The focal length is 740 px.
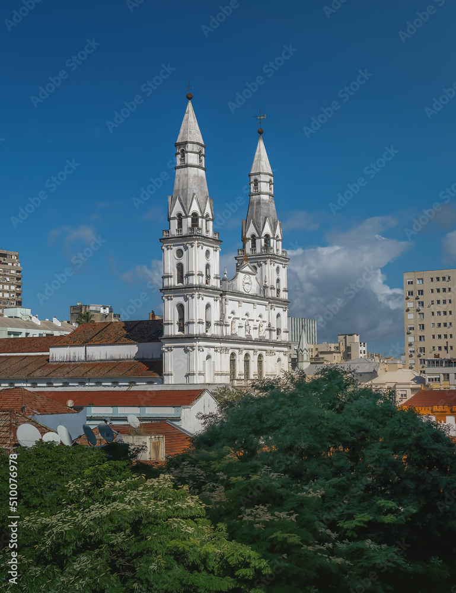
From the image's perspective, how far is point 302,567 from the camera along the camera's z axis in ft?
52.0

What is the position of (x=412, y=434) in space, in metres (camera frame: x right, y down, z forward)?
(5.26, 3.93, 21.16)

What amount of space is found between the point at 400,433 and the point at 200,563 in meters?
8.80

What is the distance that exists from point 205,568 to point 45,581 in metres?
3.16

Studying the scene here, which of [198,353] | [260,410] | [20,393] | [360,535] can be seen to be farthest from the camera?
[198,353]

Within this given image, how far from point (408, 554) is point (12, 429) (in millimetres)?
13658

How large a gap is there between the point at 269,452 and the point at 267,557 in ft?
22.8

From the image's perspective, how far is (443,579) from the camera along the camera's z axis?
18875 millimetres

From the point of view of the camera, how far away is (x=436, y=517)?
786 inches

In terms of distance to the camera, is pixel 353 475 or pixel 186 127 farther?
pixel 186 127

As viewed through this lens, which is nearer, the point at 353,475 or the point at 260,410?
the point at 353,475

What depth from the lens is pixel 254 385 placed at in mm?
30656

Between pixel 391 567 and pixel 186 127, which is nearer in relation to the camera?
pixel 391 567

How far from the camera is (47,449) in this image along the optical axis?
19.8m

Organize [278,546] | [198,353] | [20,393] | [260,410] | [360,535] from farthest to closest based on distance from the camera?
1. [198,353]
2. [20,393]
3. [260,410]
4. [360,535]
5. [278,546]

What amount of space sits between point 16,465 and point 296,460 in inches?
316

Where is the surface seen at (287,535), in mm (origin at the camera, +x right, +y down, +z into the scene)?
(1253, 5057, 15688)

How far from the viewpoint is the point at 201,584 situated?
568 inches

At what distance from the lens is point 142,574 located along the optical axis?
46.9 ft

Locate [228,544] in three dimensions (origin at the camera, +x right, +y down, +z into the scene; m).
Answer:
(0.00, 5.17, 15.50)

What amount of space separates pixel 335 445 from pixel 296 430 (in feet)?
4.44

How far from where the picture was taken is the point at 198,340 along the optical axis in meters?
72.8

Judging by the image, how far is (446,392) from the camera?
5697 cm
